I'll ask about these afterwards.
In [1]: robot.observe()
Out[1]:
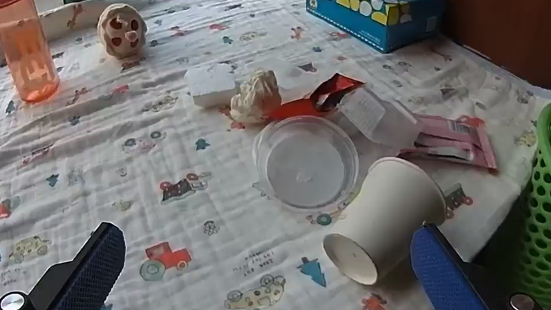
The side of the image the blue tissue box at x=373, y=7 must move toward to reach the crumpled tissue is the left.
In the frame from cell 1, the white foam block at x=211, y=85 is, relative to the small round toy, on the right.
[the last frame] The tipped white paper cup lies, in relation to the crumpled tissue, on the right side of it in the image.
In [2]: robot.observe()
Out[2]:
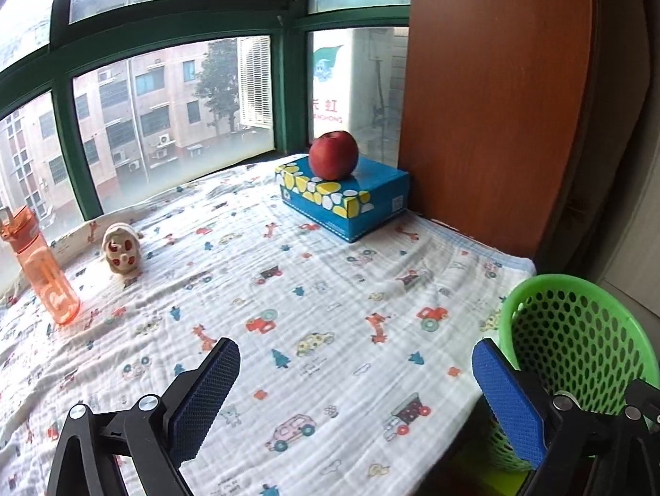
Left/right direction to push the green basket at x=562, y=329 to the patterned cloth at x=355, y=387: left.
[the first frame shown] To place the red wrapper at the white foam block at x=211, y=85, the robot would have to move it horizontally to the left in the image.
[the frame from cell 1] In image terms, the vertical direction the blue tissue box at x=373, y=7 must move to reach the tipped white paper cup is down.
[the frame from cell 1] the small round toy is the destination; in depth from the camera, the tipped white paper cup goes farther
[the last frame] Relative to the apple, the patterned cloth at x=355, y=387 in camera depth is closer.
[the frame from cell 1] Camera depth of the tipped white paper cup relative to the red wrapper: closer.
